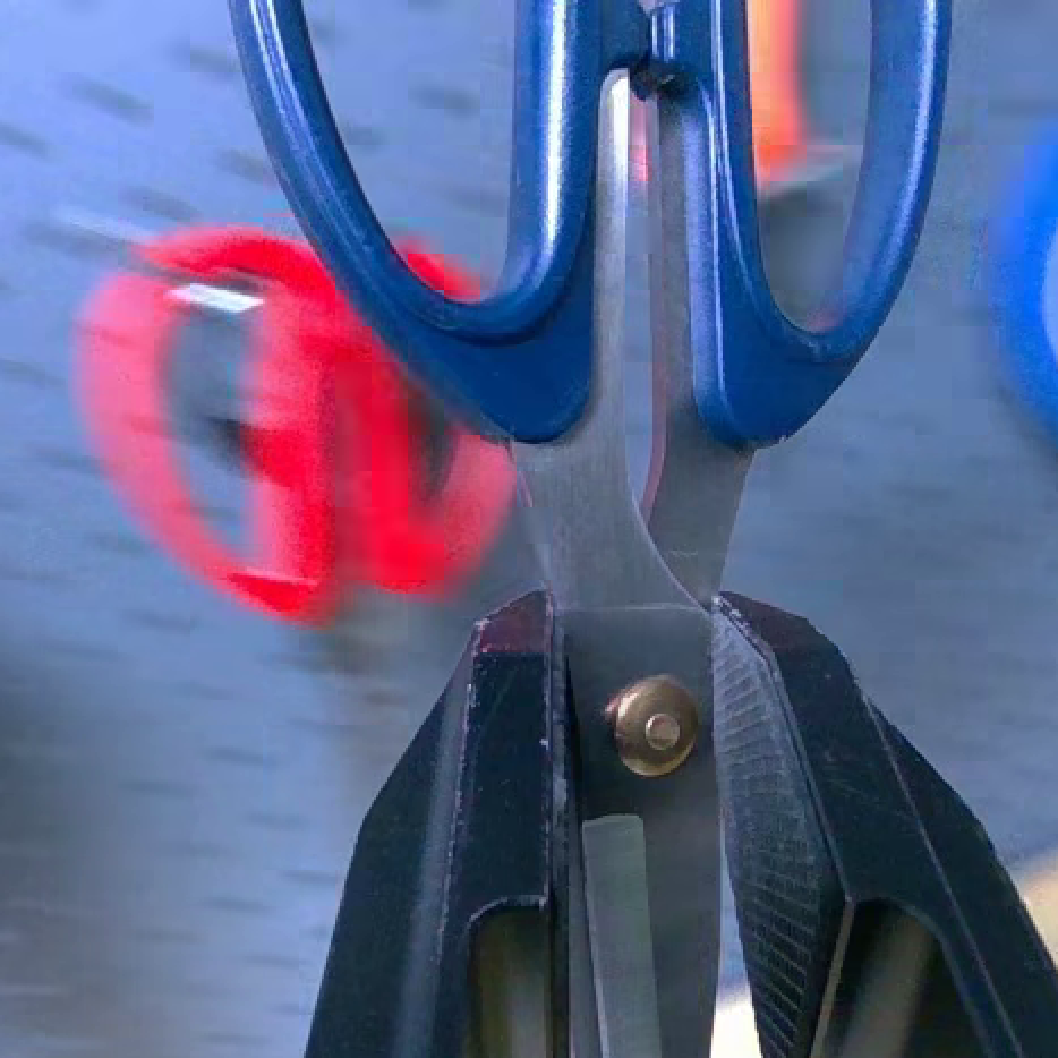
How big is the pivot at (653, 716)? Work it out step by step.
Actual span ≈ 1.0 cm
Endpoints: (644, 678), (667, 773)
Span in pixels = √((667 − 644)² + (773 − 678)²) = 98 px
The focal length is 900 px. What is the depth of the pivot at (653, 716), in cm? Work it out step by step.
Distance = focal length × actual span ÷ span in pixels = 900 × 1.0 ÷ 98 = 9.2 cm
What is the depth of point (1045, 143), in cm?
24.3
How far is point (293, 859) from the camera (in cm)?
30.0
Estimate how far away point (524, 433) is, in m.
0.084
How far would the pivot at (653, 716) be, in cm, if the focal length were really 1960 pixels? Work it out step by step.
Distance = focal length × actual span ÷ span in pixels = 1960 × 1.0 ÷ 98 = 20.0 cm
